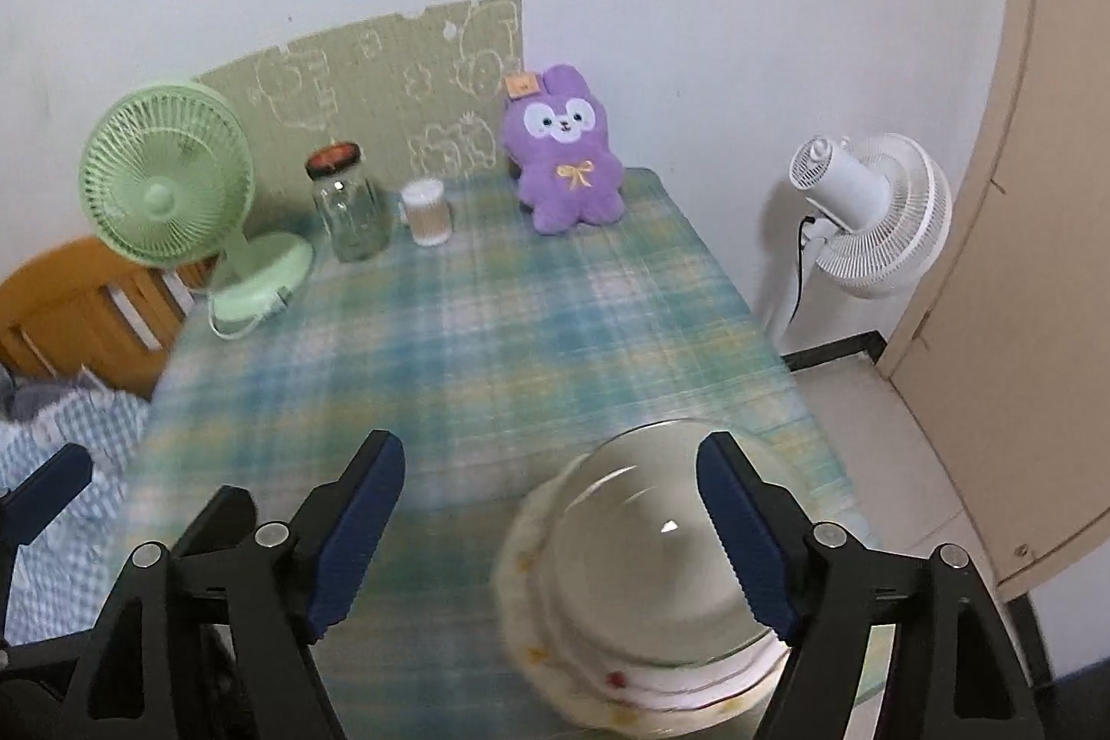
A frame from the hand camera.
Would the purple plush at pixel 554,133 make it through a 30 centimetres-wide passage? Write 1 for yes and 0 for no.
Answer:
1
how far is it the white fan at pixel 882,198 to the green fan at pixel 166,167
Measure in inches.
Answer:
37.0 inches
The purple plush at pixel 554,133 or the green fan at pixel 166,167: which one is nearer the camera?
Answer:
the green fan
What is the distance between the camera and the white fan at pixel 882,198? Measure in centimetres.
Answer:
59.6 centimetres
